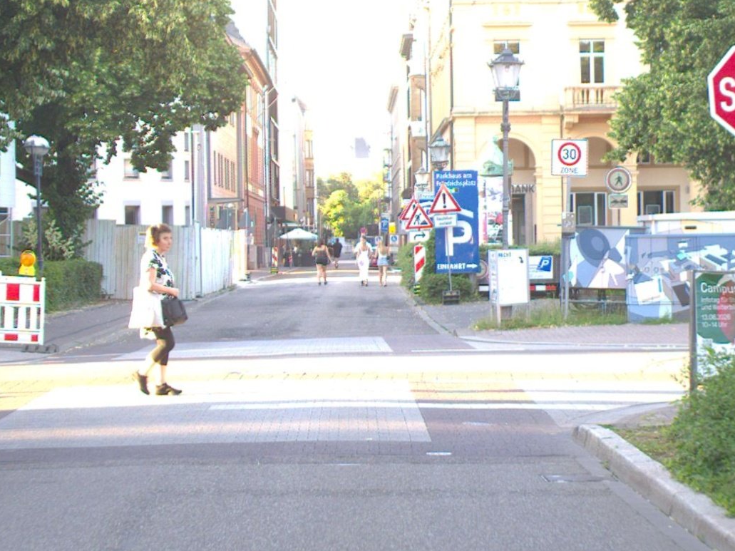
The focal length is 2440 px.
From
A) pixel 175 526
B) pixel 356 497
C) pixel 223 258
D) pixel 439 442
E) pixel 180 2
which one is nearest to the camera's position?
pixel 175 526

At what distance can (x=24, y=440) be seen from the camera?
65.3 ft

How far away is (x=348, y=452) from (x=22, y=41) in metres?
21.0

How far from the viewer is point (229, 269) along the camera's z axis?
73.5 m

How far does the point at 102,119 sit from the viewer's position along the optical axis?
5938cm

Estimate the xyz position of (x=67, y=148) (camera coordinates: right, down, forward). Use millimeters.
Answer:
(-6482, -2722, 52804)

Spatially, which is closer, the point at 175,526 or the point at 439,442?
the point at 175,526

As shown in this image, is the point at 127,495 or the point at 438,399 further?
the point at 438,399

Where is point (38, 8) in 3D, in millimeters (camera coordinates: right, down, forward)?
(-5065, -4074, 37637)

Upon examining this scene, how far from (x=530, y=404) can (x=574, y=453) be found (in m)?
4.68

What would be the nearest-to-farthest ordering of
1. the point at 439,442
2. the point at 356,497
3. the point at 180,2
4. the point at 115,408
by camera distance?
the point at 356,497 < the point at 439,442 < the point at 115,408 < the point at 180,2

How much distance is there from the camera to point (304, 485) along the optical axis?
52.7 feet

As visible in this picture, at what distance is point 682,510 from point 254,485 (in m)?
3.18

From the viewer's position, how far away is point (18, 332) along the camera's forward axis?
36.0m

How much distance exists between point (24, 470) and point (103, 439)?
2.49m

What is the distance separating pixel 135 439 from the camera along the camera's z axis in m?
19.8

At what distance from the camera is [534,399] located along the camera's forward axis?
23.6 meters

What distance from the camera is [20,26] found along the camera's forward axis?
1479 inches

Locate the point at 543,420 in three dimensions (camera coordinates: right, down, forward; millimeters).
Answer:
(1546, 1260, 21387)

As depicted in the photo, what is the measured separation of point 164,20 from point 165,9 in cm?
15

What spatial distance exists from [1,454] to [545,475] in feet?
14.4

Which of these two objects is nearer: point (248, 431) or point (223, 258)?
point (248, 431)

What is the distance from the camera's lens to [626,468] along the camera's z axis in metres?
17.0
